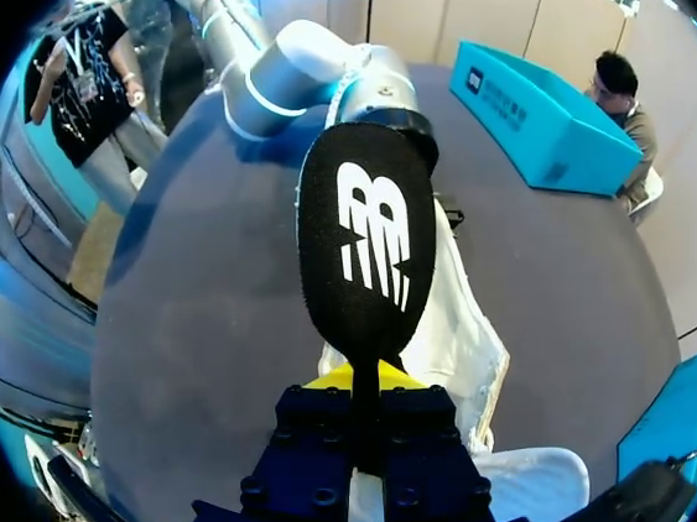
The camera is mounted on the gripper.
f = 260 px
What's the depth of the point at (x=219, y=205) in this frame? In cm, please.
Roughly 30.1 centimetres from the viewpoint.
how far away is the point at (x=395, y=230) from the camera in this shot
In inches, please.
4.4 inches.
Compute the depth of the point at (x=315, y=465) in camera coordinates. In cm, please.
Roughly 5.4 centimetres.
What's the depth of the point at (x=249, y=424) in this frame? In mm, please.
It's roughly 178 millimetres from the lens.
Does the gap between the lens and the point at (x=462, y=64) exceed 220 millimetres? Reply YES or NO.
YES
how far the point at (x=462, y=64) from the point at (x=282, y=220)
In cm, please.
52.1 centimetres or so.
